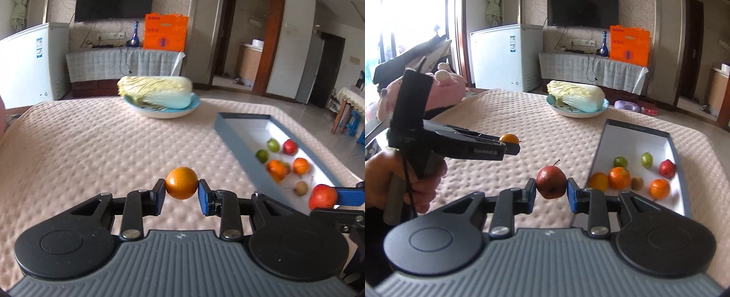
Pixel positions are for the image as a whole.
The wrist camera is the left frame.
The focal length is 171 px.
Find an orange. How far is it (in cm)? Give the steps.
Location: (181, 186)
Endpoints: (181, 166), (181, 199)
Size in pixels = 199 - 166 = 33 px
True size ≈ 2.9 cm
Depth = focal length × true size / size in pixels = 171 × 2.9 / 33 = 15.0 cm
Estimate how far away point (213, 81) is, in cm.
272.0
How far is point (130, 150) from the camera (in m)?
0.294
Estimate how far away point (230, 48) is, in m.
3.042
